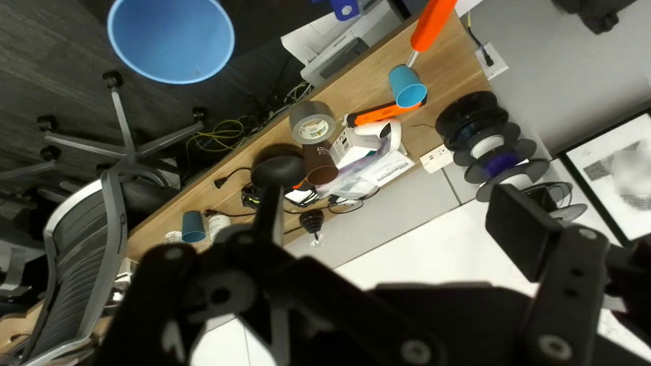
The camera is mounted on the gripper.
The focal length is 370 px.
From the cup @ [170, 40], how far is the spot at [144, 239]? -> approximately 113 cm
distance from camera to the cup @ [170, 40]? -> approximately 34 cm
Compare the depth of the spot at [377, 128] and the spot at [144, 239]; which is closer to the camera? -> the spot at [377, 128]
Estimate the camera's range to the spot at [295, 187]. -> approximately 119 cm
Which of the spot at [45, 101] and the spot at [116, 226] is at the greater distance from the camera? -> the spot at [45, 101]
